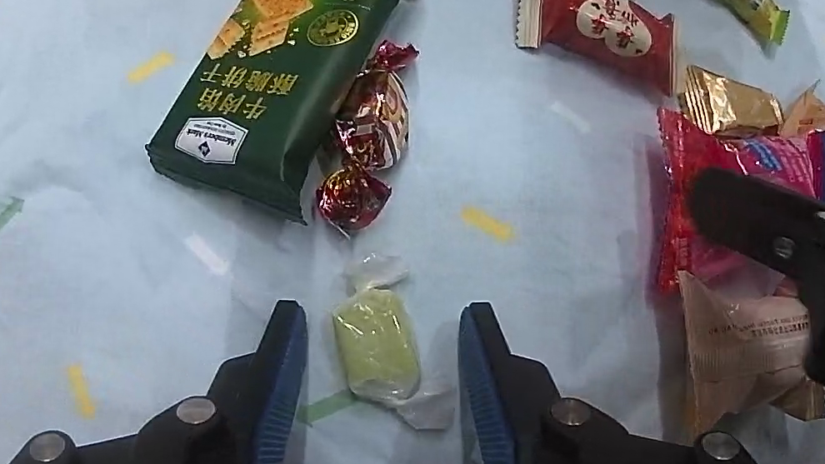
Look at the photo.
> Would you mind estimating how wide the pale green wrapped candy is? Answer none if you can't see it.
Roughly 1.9 centimeters.
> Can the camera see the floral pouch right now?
No.
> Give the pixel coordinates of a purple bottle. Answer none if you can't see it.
none
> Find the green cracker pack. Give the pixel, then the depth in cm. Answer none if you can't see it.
(x=272, y=71), 12.6 centimeters
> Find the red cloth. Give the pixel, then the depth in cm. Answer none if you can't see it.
none
